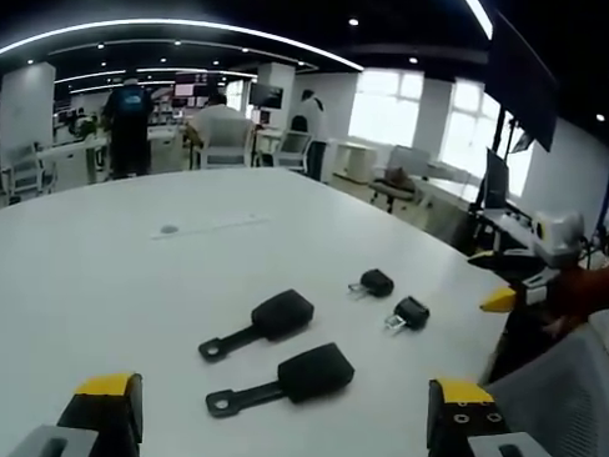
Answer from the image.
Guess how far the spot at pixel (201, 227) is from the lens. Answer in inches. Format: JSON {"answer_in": 22.9}
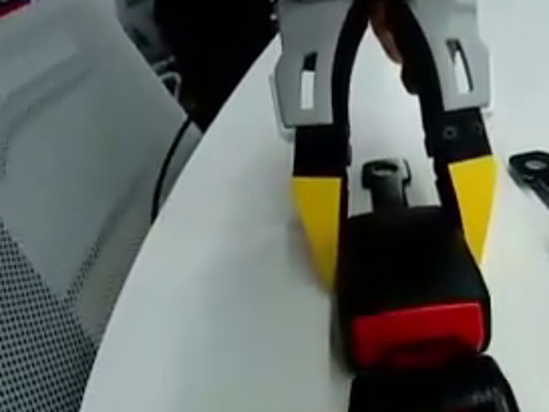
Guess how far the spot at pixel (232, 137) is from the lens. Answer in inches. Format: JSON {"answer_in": 15.6}
